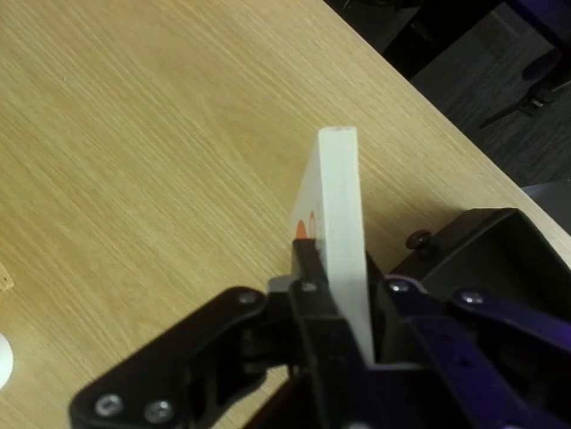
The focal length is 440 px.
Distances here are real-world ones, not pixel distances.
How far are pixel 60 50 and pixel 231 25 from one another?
0.162 m

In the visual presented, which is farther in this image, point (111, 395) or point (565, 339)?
point (565, 339)

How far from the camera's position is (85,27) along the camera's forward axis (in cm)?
39.9

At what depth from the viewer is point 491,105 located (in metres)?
1.296

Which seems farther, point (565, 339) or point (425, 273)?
point (425, 273)

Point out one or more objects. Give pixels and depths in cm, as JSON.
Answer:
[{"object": "book", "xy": [339, 179], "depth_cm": 14.8}, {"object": "box", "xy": [514, 262], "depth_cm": 42.5}]

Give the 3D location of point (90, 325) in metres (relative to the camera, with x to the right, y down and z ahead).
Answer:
(-0.182, 0.103, 0.396)

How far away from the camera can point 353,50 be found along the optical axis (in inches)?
16.80

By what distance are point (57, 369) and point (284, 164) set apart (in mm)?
287

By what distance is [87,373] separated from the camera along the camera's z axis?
1.295 ft

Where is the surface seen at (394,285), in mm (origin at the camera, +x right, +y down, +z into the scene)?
(32, 21, 131)

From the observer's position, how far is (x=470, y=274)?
43.0 cm

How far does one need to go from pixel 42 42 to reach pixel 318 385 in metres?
0.437

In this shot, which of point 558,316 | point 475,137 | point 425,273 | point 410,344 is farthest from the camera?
point 475,137

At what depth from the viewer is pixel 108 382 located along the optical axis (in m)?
0.086

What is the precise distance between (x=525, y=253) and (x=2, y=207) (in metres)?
0.474

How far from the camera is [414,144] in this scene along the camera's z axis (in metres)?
0.431

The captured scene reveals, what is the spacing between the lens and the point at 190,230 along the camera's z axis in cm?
40.6
